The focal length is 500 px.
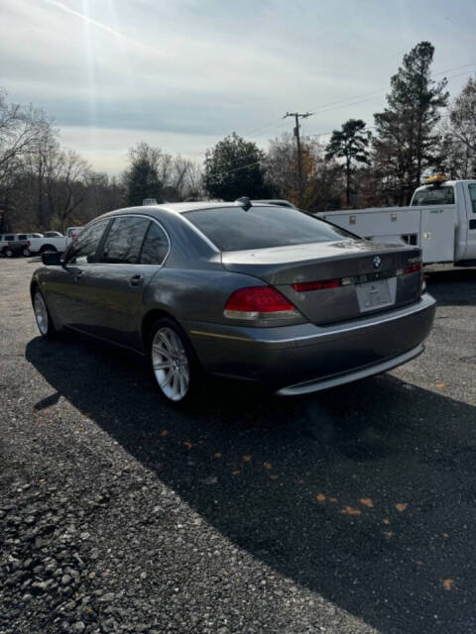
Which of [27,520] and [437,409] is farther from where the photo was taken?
[437,409]

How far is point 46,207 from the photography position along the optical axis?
6556cm

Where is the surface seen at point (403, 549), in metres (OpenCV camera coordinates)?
(0.73, 1.03, 2.19)

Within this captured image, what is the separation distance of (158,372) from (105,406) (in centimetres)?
53

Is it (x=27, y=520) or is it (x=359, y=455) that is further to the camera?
(x=359, y=455)

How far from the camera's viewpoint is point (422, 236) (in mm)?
9445

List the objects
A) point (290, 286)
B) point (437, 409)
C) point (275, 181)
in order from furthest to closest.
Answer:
point (275, 181)
point (437, 409)
point (290, 286)

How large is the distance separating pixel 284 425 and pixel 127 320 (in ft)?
5.28

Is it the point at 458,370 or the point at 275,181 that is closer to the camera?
the point at 458,370

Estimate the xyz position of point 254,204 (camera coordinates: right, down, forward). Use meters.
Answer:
(0.15, -1.02, 4.49)

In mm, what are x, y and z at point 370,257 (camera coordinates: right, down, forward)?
(881, -399, 3297)

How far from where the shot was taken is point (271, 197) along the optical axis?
4500 centimetres

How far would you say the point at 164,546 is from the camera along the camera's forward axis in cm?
228

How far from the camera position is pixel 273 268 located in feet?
9.82

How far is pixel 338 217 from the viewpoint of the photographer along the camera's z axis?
9.23 metres

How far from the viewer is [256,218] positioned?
13.3 ft

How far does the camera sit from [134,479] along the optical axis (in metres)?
2.88

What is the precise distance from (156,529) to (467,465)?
1786mm

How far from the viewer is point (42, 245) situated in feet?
115

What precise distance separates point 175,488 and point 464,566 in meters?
1.48

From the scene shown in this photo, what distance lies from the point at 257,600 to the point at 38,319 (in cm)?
555

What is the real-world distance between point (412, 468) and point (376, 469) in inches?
8.0

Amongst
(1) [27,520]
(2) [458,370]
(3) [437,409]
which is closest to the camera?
(1) [27,520]
